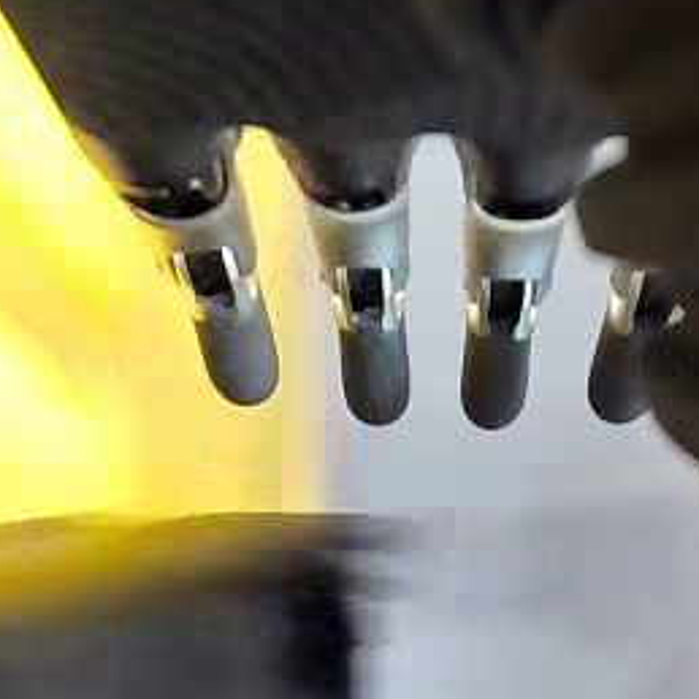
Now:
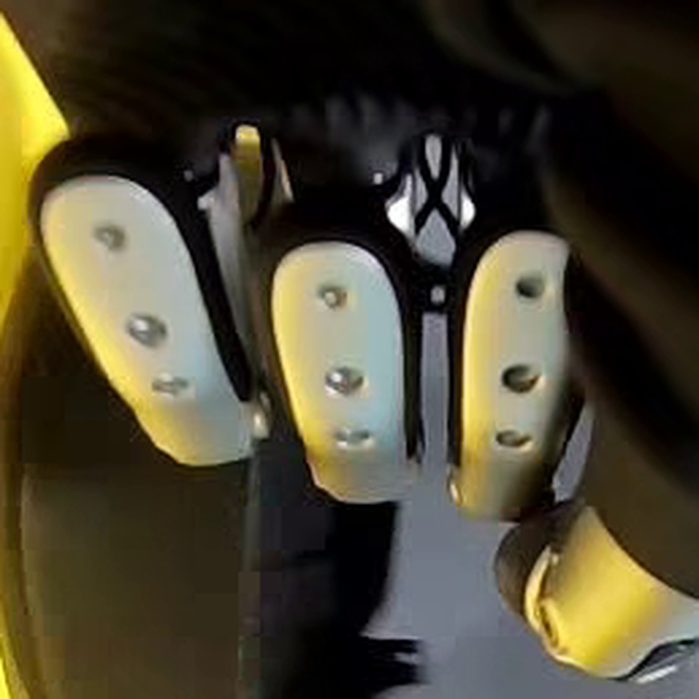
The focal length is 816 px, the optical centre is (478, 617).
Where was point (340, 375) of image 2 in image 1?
moved
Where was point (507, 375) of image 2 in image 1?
moved
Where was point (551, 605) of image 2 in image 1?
moved
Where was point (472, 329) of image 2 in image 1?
moved
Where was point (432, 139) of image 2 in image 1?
moved
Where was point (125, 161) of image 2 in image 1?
moved
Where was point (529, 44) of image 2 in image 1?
on the gripper
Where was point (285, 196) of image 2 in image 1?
moved
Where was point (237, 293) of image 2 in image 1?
moved
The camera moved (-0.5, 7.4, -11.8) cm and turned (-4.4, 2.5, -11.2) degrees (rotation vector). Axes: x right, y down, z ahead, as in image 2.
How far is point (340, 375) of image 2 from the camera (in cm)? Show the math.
In image 1: it moved, so can't triangulate
Depth by eye ~ 9.9 cm
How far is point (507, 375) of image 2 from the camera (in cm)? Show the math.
In image 1: it moved, so can't triangulate
Depth by eye ~ 9.8 cm
